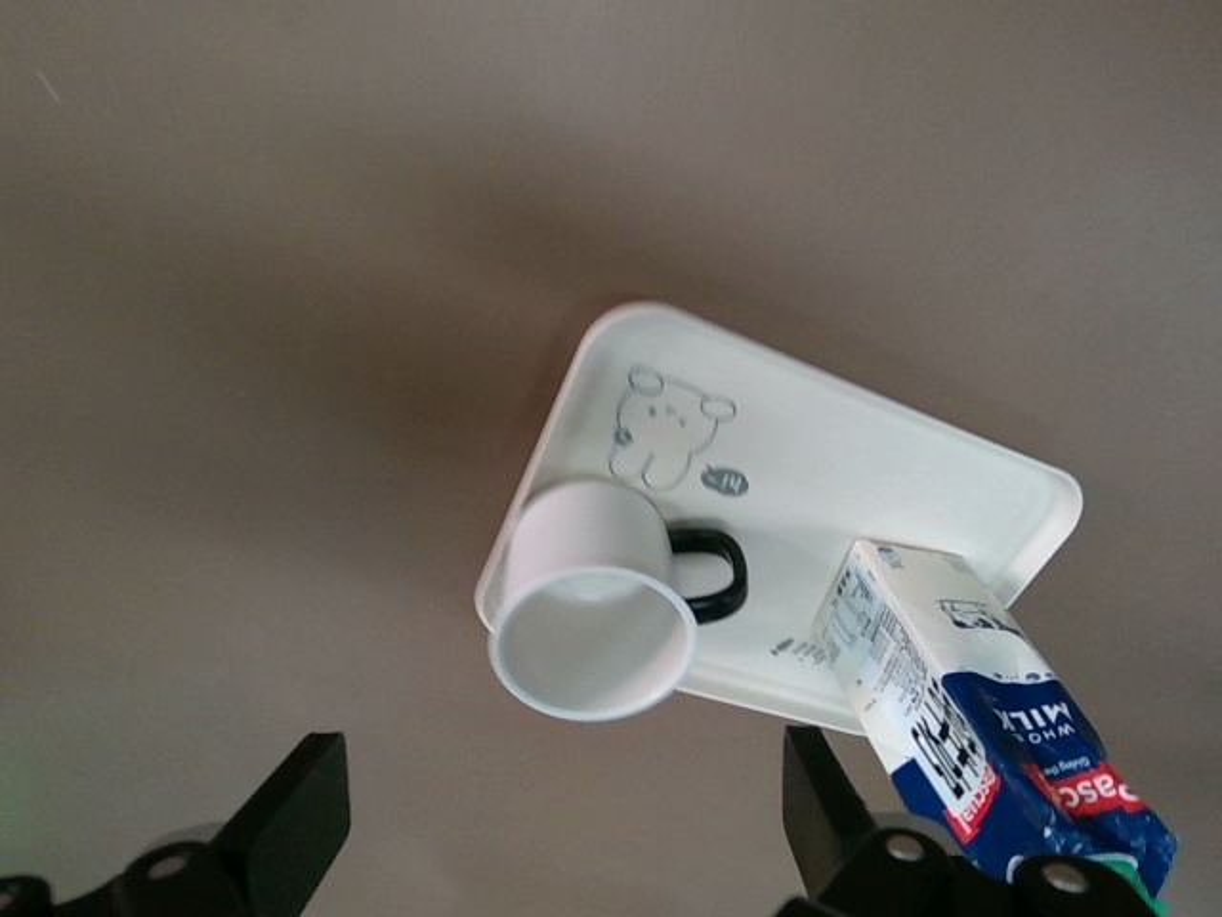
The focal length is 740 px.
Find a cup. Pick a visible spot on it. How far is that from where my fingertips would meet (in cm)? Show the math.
Where the fingertips would meet: pixel (570, 746), depth: about 16.4 cm
Cup: pixel (592, 621), depth: about 43.0 cm
Forward = object depth - fingertip depth = 43.0 - 16.4 = 26.6 cm
Right of the fingertips: about -0.4 cm
Down from the fingertips: about 2.8 cm
Total distance = sqrt(forward^2 + right^2 + down^2) = sqrt(26.6^2 + (-0.4)^2 + 2.8^2) = 26.7 cm
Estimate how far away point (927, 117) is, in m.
0.321
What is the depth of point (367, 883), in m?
0.554
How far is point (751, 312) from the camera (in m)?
0.359
